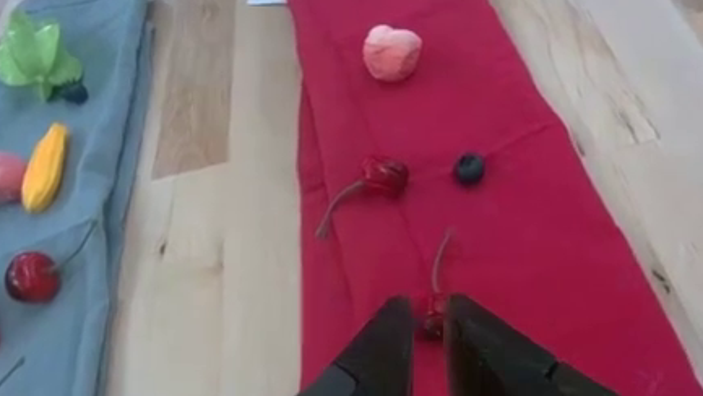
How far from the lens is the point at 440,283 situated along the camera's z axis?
0.719ft

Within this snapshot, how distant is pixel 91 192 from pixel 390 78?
17.3 cm

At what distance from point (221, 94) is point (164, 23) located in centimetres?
10.5

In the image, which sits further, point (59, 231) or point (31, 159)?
point (31, 159)

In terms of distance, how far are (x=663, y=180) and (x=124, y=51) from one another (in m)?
0.336

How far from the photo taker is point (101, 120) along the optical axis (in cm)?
33.5

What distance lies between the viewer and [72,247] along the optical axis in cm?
27.1

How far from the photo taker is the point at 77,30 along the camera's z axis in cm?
39.9

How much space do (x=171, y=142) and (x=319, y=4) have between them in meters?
0.130

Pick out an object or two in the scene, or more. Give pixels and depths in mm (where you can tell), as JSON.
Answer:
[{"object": "cherry", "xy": [434, 318]}, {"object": "dark berry", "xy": [470, 169], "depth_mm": 243}]

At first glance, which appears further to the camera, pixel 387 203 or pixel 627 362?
pixel 387 203

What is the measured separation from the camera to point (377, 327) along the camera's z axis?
8.7 cm

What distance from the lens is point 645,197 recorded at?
0.748 ft

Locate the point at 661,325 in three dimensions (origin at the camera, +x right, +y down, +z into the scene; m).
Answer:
(0.116, 0.048, 0.189)

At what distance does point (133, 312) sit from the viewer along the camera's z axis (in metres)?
0.255

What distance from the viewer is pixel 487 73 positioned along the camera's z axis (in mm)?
284

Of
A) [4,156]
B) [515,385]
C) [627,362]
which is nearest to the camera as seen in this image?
[515,385]

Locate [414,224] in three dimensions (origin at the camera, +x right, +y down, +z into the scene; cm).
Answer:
(2.9, 1.2, 23.9)
